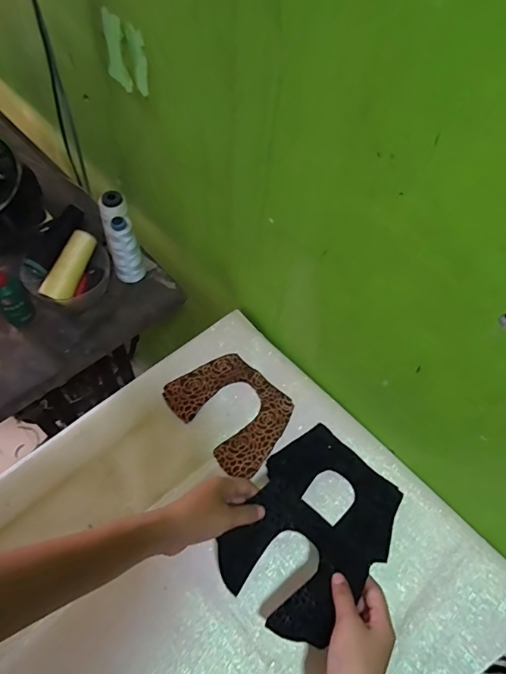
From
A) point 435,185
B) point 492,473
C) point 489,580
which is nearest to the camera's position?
point 435,185

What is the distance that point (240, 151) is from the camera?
1.547 ft

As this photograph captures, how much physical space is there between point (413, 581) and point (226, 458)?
10.09 inches

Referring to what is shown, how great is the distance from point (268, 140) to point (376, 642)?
475 millimetres

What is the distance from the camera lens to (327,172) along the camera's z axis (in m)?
0.396

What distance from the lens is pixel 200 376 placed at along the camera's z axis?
0.604 metres

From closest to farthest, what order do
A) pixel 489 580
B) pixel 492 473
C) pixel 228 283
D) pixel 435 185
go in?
pixel 435 185 < pixel 492 473 < pixel 489 580 < pixel 228 283

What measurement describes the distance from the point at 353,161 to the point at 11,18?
796 millimetres

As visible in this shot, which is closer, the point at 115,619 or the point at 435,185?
the point at 435,185

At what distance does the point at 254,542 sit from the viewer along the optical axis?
45.9 centimetres

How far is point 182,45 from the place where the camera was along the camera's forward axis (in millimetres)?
459

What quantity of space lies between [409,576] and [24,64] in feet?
3.406

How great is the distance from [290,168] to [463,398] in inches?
11.11

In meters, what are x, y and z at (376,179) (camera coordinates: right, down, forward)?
(0.102, -0.129, 0.358)

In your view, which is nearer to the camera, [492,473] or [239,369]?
[492,473]

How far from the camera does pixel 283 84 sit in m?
0.381

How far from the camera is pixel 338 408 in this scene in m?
0.608

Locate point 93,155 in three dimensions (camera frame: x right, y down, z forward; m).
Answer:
(-0.277, -0.315, 0.759)

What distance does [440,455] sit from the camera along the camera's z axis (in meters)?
0.498

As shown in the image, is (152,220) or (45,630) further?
(152,220)

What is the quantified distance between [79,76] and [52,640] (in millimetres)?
740

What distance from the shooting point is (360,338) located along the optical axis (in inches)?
19.44

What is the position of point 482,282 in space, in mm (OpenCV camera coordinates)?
(179, -42, 341)
